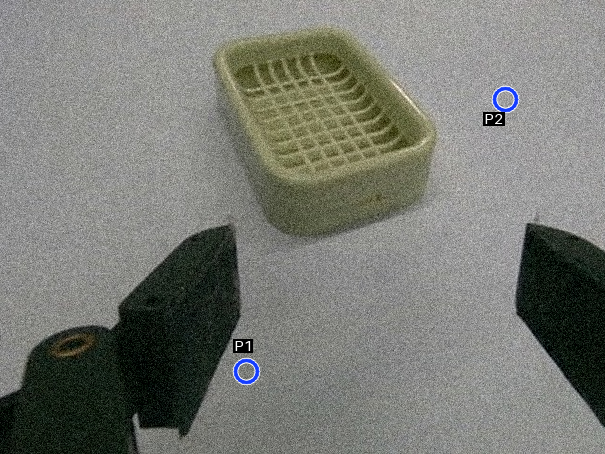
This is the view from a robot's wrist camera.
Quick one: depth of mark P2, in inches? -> 10.2in.
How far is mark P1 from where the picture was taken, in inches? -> 6.0in.
